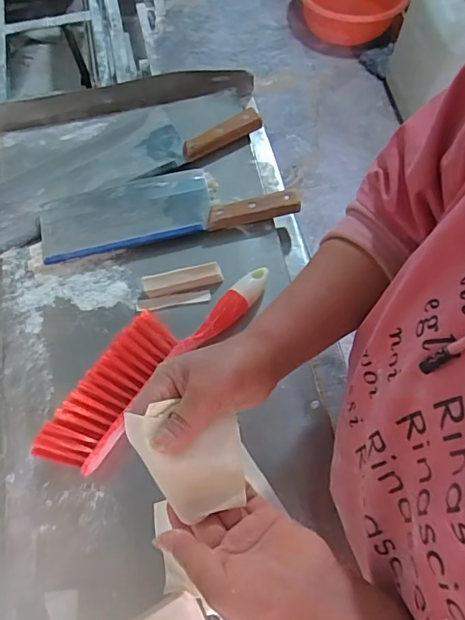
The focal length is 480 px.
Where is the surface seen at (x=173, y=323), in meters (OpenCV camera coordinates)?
(-0.071, 0.016, 0.581)

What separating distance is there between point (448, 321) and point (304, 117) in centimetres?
182.4

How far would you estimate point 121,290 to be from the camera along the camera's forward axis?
0.601m

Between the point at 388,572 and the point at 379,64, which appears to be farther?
the point at 379,64

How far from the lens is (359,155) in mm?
1827

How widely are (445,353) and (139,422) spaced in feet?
0.684

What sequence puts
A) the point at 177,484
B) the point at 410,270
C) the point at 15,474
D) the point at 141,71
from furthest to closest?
1. the point at 141,71
2. the point at 15,474
3. the point at 177,484
4. the point at 410,270

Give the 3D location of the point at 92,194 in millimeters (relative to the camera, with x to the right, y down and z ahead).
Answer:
(-188, -155, 654)

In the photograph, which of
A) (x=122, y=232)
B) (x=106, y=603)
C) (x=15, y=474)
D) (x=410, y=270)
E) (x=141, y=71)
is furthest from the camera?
(x=141, y=71)

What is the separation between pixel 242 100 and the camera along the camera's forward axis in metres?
0.753

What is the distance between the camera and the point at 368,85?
198.9 centimetres

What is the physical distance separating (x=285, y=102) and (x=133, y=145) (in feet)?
4.748

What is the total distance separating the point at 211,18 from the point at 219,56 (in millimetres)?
299

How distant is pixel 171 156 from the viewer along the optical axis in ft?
2.244

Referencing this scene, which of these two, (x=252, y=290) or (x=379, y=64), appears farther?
(x=379, y=64)

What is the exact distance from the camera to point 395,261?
1.258 feet

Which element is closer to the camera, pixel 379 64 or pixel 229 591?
pixel 229 591

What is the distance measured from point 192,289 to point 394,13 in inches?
77.16

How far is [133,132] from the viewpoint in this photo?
2.317 feet

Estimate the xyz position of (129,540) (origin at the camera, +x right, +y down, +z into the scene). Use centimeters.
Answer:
(-10.3, 23.0, 48.4)

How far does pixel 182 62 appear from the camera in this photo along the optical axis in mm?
2125

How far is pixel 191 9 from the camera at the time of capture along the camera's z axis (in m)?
2.283

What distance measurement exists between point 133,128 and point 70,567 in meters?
0.569
